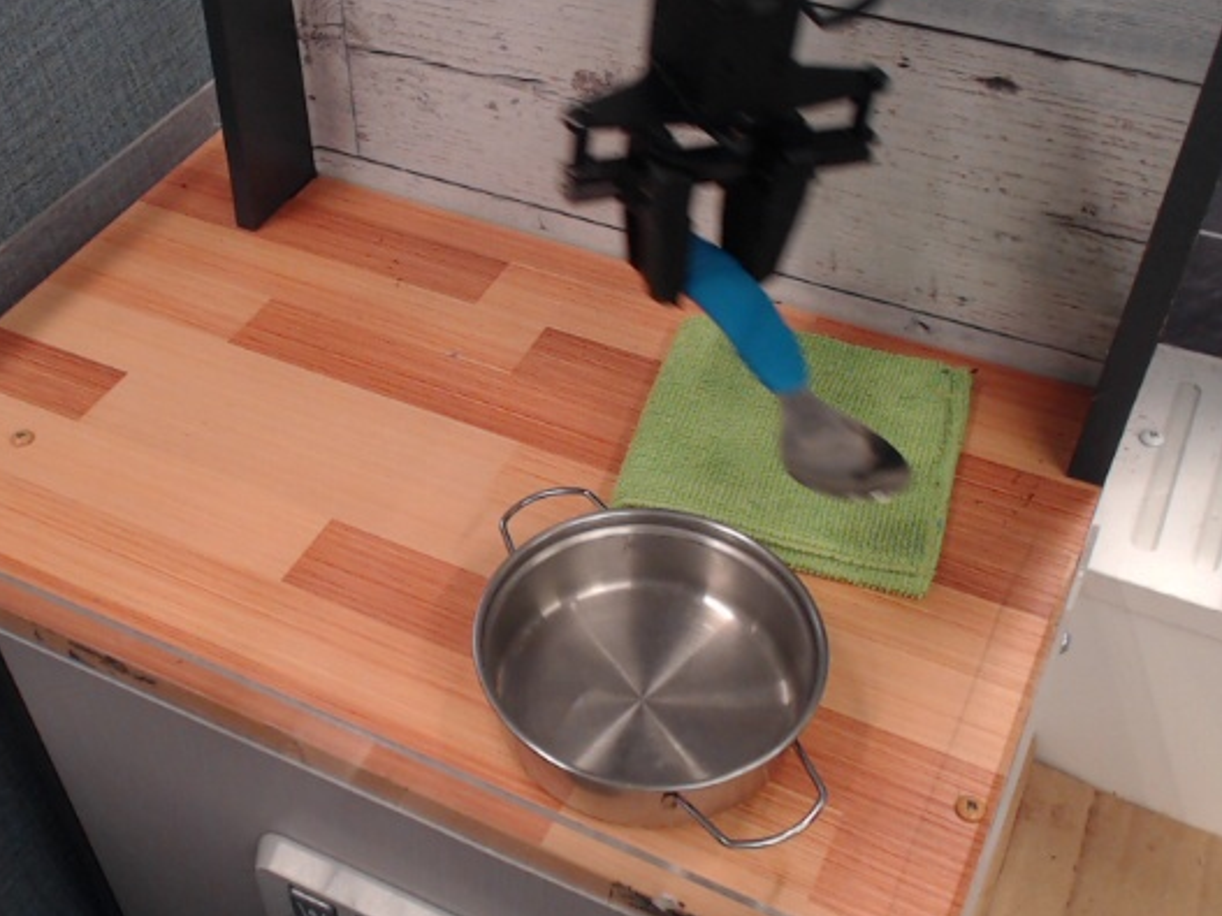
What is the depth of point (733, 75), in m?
0.41
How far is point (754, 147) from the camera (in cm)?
43.8
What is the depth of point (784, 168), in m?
0.43
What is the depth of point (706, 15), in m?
0.40
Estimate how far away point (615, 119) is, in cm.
41.1
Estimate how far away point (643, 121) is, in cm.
41.3
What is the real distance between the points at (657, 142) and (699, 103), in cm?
1.7
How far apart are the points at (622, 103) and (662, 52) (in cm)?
2.8
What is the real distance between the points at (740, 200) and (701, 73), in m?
0.06
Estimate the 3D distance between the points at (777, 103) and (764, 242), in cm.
4.8
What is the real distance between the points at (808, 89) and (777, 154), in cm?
2.1
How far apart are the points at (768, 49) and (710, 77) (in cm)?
1.8
